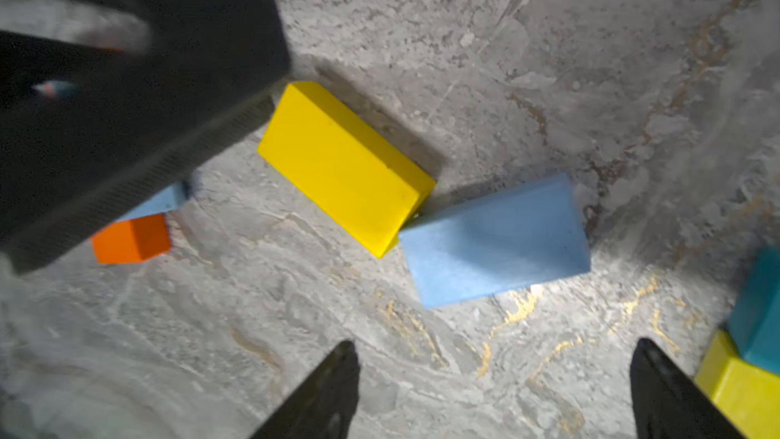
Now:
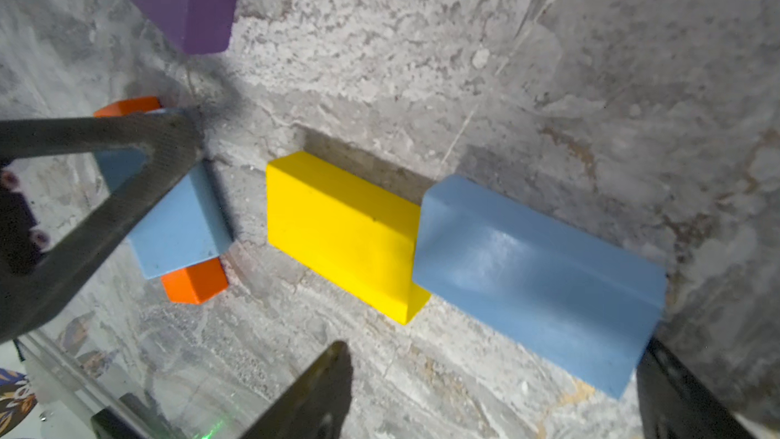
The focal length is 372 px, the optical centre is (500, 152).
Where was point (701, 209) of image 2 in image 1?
[615, 156]
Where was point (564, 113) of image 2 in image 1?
[527, 85]
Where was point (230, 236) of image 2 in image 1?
[185, 194]
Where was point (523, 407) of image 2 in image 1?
[473, 333]
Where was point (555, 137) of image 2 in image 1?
[519, 102]
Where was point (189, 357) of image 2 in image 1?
[94, 339]
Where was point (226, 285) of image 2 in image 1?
[168, 247]
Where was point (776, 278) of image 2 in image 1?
[659, 204]
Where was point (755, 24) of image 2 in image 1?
[651, 34]
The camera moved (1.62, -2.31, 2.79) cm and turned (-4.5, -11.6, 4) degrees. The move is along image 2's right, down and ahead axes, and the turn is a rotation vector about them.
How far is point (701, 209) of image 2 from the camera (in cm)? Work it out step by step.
Same point in image 1: (615, 156)
Lens distortion: small
Without the rotation = (615, 156) rotated by (4.5, 11.6, -4) degrees = (704, 114)
Shift in y = 114 - 209 = -95 px
Pixels from centre = 114 - 152 = -38 px
Depth = (focal length * move down - pixels from centre * move ahead) / shift = (372 * (-2.31) - (-38) * 2.79) / (-95) = (-859.32 - (-106.02)) / (-95) = -753.3 / (-95) = 7.9 cm
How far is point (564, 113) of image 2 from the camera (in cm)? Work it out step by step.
Same point in image 1: (527, 85)
Lens distortion: small
Without the rotation = (527, 85) rotated by (4.5, 11.6, -4) degrees = (600, 47)
Shift in y = 47 - 113 = -66 px
Pixels from centre = 47 - 152 = -105 px
Depth = (focal length * move down - pixels from centre * move ahead) / shift = (372 * (-2.31) - (-105) * 2.79) / (-66) = (-859.32 - (-292.95)) / (-66) = -566.37 / (-66) = 8.6 cm
